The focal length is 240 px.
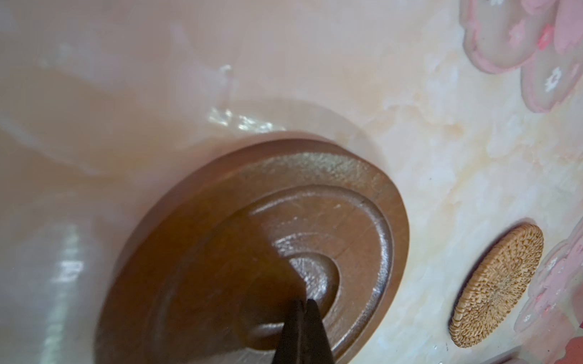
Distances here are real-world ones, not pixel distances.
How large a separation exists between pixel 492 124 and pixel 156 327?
0.522 ft

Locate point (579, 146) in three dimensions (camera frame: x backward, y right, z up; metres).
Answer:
(-0.171, 0.219, 0.025)

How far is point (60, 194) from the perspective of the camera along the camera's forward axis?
0.189 feet

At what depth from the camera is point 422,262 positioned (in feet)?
0.439

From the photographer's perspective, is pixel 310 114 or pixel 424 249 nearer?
pixel 310 114

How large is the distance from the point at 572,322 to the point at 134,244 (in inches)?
28.01

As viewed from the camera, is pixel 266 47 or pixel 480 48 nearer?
pixel 266 47

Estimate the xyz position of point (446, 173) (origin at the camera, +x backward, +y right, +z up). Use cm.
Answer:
(-11.4, 7.6, 0.4)

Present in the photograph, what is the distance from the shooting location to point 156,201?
0.216 ft

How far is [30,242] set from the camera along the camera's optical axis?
0.059 meters

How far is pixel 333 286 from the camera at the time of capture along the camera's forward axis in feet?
0.310

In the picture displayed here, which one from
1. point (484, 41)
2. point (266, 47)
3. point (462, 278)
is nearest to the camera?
point (266, 47)

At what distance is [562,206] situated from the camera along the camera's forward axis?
0.653ft

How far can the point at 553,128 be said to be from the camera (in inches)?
5.63

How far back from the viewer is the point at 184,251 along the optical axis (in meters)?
0.065

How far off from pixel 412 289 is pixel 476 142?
0.084m

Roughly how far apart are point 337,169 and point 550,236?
0.271 m

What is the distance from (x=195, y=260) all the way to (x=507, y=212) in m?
0.196

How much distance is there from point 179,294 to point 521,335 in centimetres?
42.1

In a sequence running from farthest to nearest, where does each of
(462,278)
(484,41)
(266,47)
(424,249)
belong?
(462,278)
(424,249)
(484,41)
(266,47)

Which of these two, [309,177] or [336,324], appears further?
[336,324]

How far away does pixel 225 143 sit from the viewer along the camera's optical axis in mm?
68

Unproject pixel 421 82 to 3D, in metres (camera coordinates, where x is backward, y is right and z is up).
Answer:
(-0.088, 0.049, 0.035)
